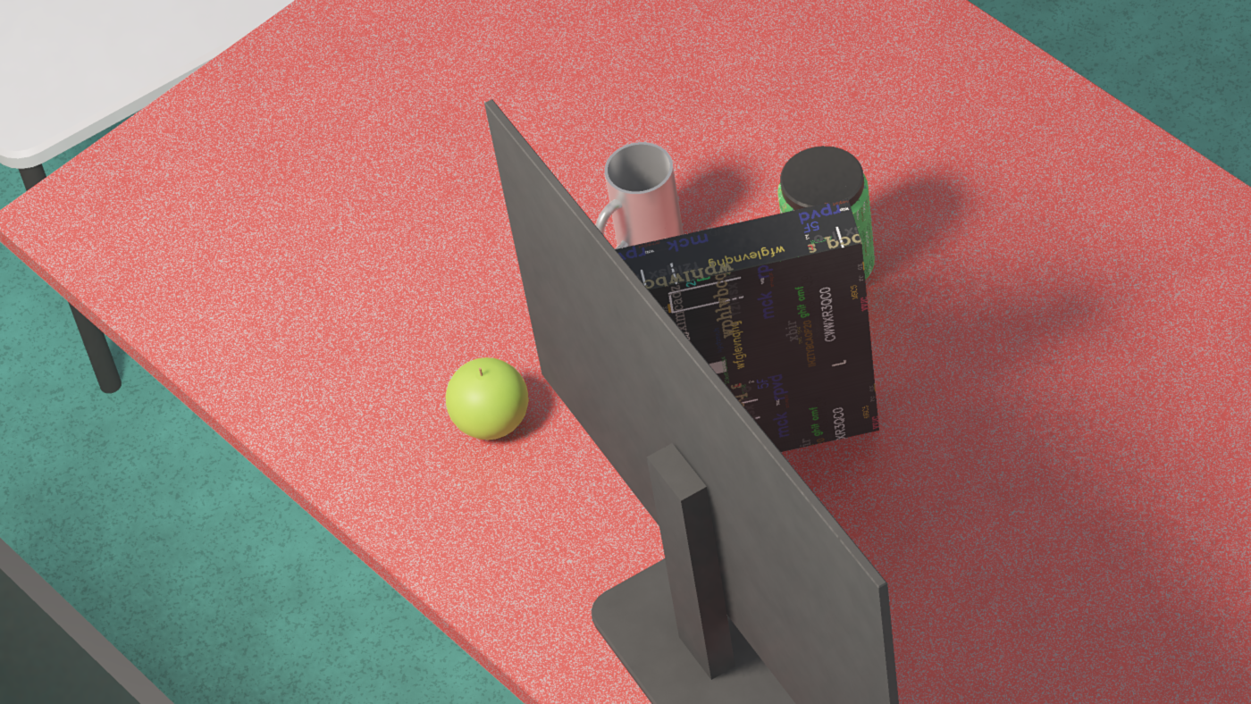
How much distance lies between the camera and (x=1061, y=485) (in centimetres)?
320.1

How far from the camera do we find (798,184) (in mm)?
3288

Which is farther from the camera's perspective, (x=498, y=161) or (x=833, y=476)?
(x=833, y=476)

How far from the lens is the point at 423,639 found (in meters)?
4.161

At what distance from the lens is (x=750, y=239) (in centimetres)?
306.7

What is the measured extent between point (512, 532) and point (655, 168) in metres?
0.400

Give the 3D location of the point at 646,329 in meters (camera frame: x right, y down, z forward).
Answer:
(0.017, -0.018, 2.833)

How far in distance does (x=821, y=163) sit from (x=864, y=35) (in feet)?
1.038

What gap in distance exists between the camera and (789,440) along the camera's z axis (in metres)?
3.247

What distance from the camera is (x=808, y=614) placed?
9.223 ft

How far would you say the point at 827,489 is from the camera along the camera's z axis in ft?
10.590

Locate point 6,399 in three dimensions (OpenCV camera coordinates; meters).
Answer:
(-0.785, 0.061, 4.461)

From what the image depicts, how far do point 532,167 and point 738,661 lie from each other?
0.503 metres

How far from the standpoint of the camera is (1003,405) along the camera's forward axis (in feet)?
10.711

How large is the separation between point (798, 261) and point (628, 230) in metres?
0.360

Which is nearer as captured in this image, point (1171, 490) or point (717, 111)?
point (1171, 490)

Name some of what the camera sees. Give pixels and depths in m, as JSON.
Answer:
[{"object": "box", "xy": [776, 317], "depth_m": 3.107}, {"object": "mug", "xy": [641, 195], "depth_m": 3.333}]

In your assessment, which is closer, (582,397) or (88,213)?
(582,397)
